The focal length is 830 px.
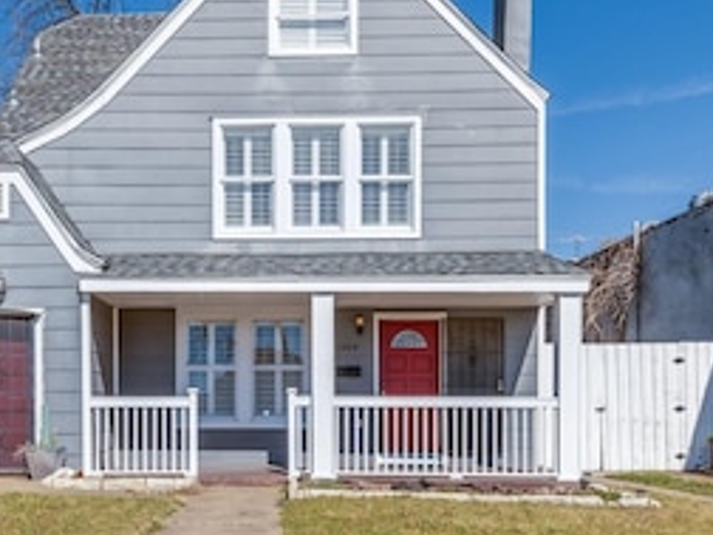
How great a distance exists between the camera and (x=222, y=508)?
351 inches

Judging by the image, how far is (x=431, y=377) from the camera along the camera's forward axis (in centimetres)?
1345

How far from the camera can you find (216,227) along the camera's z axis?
12669 millimetres

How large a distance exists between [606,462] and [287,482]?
6.56 metres

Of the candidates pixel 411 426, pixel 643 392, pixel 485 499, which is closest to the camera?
pixel 485 499

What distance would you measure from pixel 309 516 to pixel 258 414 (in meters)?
4.53

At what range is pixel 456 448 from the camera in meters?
11.9

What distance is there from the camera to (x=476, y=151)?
43.7 feet

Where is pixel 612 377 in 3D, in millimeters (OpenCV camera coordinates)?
(4302, 1973, 14965)

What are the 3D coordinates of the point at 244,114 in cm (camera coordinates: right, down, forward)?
(-178, -231, 1296)

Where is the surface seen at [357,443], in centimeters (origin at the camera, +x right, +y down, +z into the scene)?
(-1, 253, 1173)

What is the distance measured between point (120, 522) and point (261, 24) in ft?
27.2

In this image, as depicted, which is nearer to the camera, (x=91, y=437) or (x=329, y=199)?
(x=91, y=437)

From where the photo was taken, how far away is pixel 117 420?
11353 mm

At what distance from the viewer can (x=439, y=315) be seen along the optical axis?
13.5 m

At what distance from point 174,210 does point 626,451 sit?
28.7 ft

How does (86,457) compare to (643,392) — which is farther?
(643,392)

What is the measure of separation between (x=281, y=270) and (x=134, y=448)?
3312 millimetres

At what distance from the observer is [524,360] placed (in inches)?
528

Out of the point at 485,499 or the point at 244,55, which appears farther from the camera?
the point at 244,55

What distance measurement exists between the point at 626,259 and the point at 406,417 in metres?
11.6

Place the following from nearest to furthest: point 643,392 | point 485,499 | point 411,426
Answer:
point 485,499, point 411,426, point 643,392

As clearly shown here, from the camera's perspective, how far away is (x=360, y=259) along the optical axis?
12.4 meters
